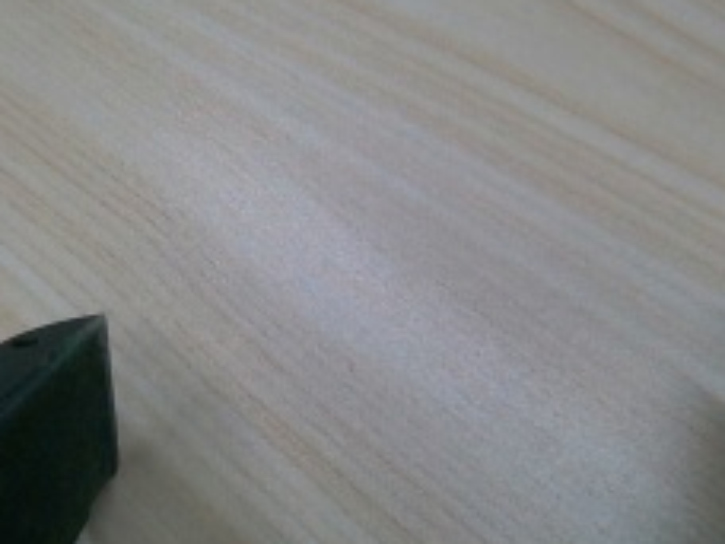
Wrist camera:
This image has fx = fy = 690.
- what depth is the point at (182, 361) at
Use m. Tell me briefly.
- About 0.105 m from the camera.
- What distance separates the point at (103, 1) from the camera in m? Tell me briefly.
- Around 0.144 m.
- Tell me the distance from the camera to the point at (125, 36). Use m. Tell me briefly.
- Depth: 0.139 m.
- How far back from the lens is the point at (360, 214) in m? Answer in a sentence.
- The camera is 0.118 m from the point at (360, 214).
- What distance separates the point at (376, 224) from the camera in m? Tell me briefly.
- Somewhere near 0.117 m.
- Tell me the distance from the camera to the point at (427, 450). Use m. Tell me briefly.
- Looks like 0.098 m.
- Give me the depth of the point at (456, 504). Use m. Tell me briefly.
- Somewhere near 0.094 m.
